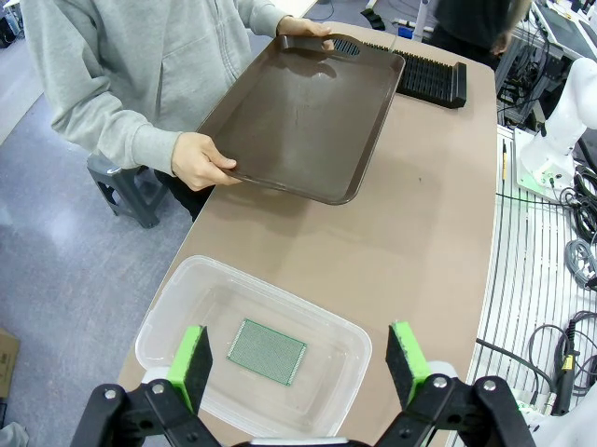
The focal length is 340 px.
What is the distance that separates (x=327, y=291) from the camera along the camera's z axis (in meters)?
0.591

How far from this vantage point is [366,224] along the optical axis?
64.9cm

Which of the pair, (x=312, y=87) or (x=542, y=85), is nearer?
(x=312, y=87)

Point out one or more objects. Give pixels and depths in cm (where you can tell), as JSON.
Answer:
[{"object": "green PCB", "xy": [268, 350], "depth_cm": 54.5}, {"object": "clear box", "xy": [178, 296]}]

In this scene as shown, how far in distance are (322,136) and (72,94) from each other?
0.439 m

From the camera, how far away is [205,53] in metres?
0.584

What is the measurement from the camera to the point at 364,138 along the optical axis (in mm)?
540

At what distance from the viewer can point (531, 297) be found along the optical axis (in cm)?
70.3

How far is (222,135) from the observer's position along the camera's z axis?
1.916 ft

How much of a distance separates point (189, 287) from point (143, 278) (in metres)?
1.110

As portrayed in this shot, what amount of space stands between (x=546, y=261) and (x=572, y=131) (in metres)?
0.367

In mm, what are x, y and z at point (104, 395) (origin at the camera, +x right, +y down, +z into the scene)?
(-61, 52, 84)

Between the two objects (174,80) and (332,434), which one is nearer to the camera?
(332,434)

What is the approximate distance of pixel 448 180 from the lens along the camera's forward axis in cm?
69.6

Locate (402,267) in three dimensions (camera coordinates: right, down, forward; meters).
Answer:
(0.194, 0.074, 0.608)

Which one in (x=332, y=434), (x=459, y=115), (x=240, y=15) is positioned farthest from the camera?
(x=459, y=115)

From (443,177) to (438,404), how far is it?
69.7 cm

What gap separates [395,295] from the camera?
584 millimetres
